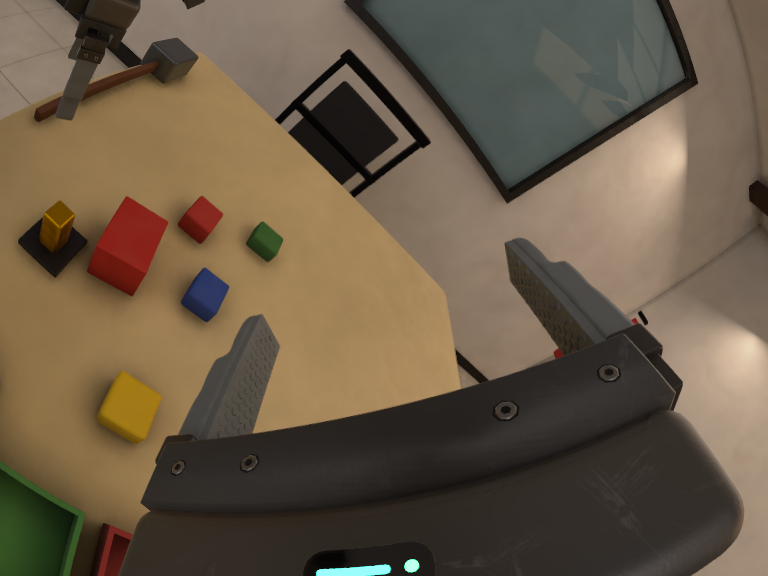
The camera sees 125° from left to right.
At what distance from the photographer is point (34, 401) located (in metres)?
0.18

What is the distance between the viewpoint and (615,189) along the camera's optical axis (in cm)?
184.8

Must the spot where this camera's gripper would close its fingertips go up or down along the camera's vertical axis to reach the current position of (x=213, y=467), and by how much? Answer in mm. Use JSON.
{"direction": "down", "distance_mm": 34}

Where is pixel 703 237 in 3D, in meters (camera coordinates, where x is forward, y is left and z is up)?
(2.015, -2.616, 0.414)

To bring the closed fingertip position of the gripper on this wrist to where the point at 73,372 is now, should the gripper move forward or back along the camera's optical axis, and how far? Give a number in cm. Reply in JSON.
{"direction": "forward", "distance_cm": 6.7}

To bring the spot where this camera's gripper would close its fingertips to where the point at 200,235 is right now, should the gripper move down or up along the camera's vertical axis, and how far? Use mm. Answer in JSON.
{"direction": "up", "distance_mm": 73}

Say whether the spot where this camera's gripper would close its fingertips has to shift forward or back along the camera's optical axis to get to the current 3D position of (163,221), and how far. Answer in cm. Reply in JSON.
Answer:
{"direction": "forward", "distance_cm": 17.7}

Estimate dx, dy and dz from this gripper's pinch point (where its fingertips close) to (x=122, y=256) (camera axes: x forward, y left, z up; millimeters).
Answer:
(117, 250, 34)

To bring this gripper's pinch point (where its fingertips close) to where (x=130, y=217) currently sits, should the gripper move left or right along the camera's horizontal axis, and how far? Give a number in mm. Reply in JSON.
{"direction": "left", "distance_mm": 263}

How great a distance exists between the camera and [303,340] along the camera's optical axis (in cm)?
50.3

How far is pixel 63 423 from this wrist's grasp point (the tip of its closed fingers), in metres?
0.29

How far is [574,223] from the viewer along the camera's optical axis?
6.664 feet

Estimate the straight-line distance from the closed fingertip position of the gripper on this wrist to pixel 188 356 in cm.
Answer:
28.9

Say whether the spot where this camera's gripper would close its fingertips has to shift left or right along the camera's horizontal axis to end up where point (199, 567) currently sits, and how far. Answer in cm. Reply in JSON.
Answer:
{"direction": "left", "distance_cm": 3.1}

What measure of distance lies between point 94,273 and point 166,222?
0.327 feet

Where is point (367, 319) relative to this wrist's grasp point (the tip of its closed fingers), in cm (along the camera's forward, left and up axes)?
(52.4, 3.2, -5.7)

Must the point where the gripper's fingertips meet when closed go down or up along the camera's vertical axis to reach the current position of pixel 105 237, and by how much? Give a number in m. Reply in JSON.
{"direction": "up", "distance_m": 0.052}

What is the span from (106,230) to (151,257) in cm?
5.6

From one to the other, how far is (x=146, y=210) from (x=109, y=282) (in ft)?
0.29

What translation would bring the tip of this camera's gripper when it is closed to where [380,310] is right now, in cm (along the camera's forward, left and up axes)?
(58.4, 0.8, -4.3)
